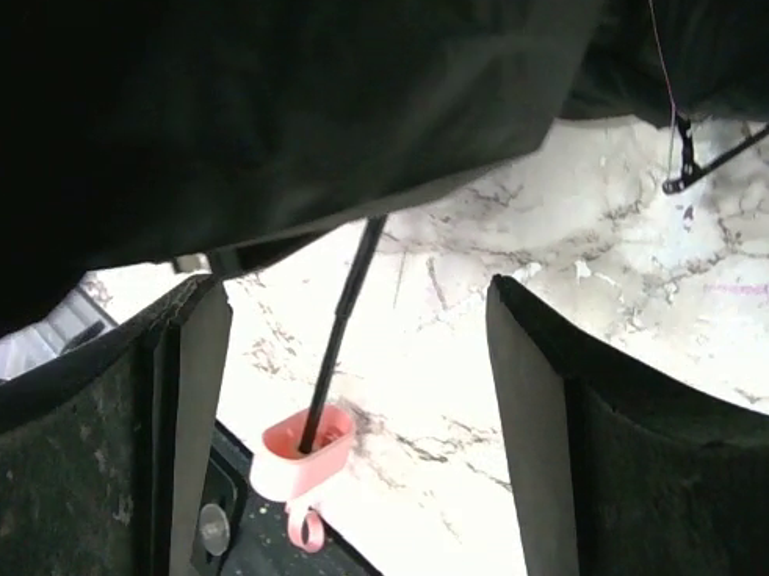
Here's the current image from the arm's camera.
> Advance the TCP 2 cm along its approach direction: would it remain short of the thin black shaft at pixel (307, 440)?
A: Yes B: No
A
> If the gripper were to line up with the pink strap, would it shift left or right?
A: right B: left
B
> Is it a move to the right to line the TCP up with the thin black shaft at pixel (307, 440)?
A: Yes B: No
B
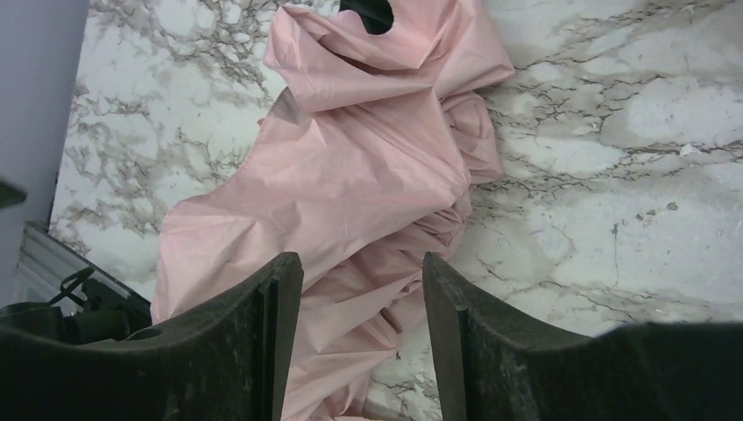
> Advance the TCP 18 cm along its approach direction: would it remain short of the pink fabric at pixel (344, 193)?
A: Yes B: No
B
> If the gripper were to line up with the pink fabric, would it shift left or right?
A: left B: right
A
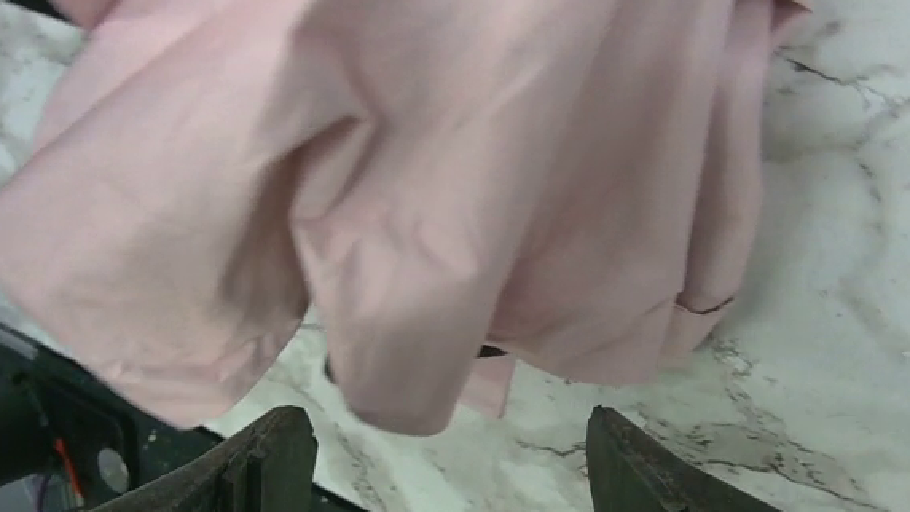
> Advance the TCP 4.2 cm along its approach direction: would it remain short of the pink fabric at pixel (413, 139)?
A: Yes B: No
B
